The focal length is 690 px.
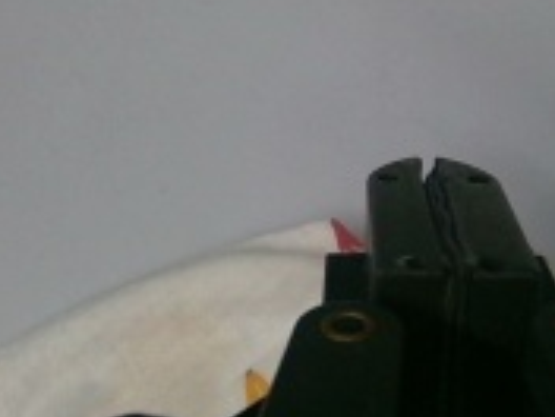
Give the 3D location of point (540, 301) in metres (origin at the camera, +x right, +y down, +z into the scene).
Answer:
(0.030, 0.011, 0.076)

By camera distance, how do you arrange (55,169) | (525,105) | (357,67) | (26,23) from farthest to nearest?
1. (26,23)
2. (55,169)
3. (357,67)
4. (525,105)

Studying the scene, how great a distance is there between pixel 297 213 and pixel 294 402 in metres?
0.09

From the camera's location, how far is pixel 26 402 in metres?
0.16

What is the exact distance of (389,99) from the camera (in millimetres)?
160

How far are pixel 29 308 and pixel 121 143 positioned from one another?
0.150 feet

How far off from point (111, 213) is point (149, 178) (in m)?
0.01

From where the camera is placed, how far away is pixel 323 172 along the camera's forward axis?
158 millimetres

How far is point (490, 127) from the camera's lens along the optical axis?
14.8cm

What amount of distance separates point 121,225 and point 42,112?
4.9 centimetres

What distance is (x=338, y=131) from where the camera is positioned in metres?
0.16

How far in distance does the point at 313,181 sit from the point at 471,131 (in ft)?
0.12

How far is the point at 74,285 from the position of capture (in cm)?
17.0

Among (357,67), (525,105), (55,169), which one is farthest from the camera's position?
(55,169)

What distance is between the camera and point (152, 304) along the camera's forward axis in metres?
0.15

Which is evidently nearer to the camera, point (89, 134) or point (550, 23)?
point (550, 23)

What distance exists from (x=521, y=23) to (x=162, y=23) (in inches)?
3.93

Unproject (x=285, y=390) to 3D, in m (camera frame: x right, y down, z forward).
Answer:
(0.001, 0.017, 0.065)

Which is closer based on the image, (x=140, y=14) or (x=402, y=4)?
(x=402, y=4)

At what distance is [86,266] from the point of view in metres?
0.17

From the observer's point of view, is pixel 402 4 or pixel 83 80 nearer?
pixel 402 4

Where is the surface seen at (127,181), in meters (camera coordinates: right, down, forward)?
(-0.037, -0.007, 0.178)

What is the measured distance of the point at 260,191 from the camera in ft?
0.53
